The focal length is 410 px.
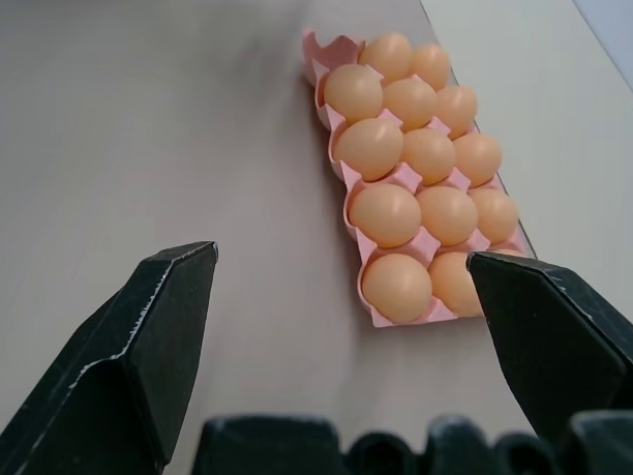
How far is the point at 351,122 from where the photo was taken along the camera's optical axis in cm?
28.0

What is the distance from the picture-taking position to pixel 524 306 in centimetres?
7.9

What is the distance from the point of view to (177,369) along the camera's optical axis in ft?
0.24

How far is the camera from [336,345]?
23.4 centimetres

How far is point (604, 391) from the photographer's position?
0.201 feet

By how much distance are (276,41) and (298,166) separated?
121 millimetres

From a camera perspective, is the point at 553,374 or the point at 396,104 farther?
the point at 396,104

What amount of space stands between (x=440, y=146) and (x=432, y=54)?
0.340 ft

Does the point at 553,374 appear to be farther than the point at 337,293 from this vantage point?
No

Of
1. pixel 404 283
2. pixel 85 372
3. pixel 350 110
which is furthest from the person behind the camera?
pixel 350 110

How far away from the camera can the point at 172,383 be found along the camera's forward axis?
0.07 meters

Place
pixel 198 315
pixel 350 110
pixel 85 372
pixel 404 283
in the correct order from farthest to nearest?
pixel 350 110 → pixel 404 283 → pixel 198 315 → pixel 85 372

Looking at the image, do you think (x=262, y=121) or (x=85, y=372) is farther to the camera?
(x=262, y=121)

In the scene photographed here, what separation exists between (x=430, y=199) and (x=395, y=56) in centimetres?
13.3

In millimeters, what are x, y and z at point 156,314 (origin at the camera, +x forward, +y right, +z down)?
(66, -26, 12)

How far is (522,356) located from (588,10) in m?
0.75

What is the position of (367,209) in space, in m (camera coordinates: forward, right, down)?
(0.240, 0.030, -0.016)

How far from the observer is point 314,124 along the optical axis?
0.31 meters

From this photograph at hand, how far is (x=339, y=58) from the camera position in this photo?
30.8 cm

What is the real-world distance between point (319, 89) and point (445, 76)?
4.44 inches

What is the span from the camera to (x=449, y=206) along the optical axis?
25.6 cm

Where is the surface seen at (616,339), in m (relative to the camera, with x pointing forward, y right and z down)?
(0.061, 0.045, 0.015)
